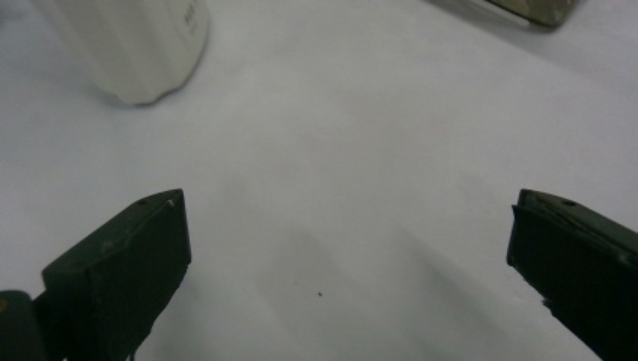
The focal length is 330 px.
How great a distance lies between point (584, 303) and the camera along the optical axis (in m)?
0.065

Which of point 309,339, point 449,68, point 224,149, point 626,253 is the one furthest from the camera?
point 449,68

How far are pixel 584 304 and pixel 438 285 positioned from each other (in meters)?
0.054

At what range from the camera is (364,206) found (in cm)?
13.1

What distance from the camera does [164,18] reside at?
13.6 centimetres

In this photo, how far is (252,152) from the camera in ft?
0.475

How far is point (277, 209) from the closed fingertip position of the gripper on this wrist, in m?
0.032

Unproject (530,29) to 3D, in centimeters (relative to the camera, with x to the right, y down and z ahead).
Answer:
(11.9, -8.5, 18.2)

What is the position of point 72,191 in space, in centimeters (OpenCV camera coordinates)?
(-10.4, 0.5, 13.7)

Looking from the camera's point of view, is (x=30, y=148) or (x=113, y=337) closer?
(x=113, y=337)

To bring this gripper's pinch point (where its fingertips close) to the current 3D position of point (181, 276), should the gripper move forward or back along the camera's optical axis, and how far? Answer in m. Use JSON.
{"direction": "back", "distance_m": 0.032}

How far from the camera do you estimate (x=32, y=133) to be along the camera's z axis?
0.153 metres

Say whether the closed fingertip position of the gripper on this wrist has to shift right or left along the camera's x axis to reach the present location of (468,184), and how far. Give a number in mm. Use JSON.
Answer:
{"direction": "right", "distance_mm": 54}

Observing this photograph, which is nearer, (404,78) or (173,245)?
(173,245)

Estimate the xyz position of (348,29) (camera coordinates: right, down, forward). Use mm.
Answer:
(17, -85, 184)

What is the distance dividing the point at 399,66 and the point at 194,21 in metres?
0.106

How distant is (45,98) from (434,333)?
206 mm

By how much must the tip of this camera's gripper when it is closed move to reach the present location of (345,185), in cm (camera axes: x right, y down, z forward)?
(0.2, -0.4, 2.4)

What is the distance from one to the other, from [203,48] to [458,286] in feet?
0.555

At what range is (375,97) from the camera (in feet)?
0.523

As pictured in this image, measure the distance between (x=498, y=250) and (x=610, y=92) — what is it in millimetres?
109

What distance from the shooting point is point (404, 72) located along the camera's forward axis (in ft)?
0.547

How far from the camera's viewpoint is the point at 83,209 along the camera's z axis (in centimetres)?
13.3

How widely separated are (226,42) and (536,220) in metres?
0.169

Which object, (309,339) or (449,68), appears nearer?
(309,339)

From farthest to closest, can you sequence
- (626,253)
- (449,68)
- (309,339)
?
(449,68) > (309,339) > (626,253)

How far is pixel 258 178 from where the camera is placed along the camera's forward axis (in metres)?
0.139
